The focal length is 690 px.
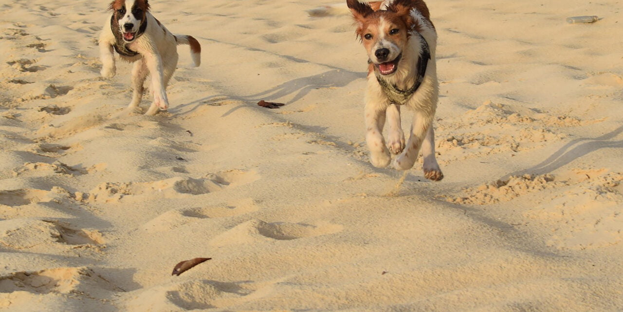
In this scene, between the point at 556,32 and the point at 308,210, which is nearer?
the point at 308,210

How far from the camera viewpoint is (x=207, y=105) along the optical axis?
7098 mm

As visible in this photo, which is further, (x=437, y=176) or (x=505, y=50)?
(x=505, y=50)

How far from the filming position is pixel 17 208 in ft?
14.1

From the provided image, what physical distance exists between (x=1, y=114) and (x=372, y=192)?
4.37 metres

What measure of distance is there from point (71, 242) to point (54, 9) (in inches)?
533

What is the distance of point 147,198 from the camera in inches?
181

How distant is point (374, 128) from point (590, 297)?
6.38 feet

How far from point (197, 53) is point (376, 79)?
148 inches

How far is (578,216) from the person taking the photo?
376 cm

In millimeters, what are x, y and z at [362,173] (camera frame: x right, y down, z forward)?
(360, 121, 4863)

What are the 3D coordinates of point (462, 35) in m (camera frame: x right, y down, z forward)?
(1.99, -1.58, 9.16)

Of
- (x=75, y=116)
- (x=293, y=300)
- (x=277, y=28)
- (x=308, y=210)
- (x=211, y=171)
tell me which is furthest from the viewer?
(x=277, y=28)

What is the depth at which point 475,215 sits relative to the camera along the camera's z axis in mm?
3947

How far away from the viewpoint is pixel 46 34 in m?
11.8

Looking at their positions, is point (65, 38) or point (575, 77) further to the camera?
point (65, 38)

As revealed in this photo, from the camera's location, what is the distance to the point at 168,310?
9.61 ft

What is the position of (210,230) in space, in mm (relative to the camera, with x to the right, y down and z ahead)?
(-573, 424, 3939)

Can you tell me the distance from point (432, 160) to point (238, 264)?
1.70 m

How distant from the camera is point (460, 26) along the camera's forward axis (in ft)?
32.1

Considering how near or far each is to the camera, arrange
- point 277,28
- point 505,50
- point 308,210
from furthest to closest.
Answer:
point 277,28, point 505,50, point 308,210

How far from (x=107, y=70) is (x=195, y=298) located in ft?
14.2

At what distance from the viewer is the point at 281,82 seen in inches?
312
